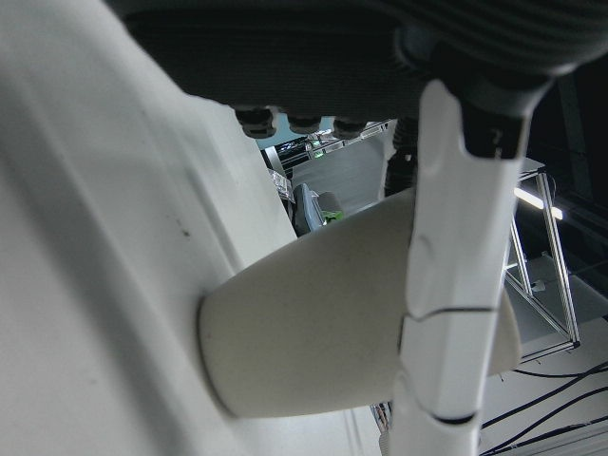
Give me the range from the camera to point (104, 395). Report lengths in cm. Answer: around 10.6 cm
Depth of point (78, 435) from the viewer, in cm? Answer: around 9.4 cm
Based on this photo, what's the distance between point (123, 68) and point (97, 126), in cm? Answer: around 5.3 cm
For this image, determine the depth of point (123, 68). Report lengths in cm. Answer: around 19.1 cm
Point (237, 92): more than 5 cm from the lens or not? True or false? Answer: true
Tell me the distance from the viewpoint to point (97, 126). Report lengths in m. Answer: around 0.151 m
